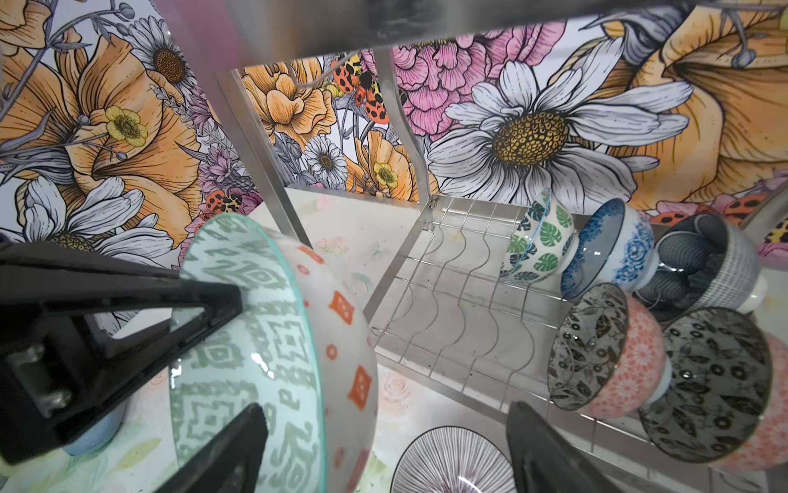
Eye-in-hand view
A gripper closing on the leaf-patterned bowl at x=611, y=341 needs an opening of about 11 centimeters.
